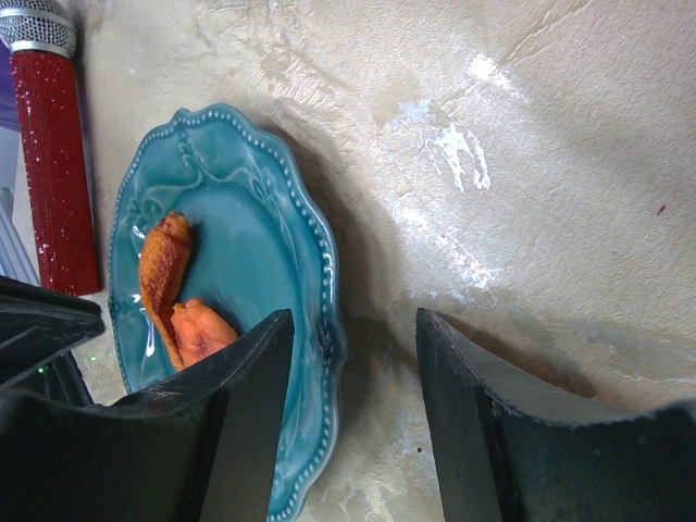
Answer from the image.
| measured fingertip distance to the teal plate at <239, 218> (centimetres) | 8.1 |
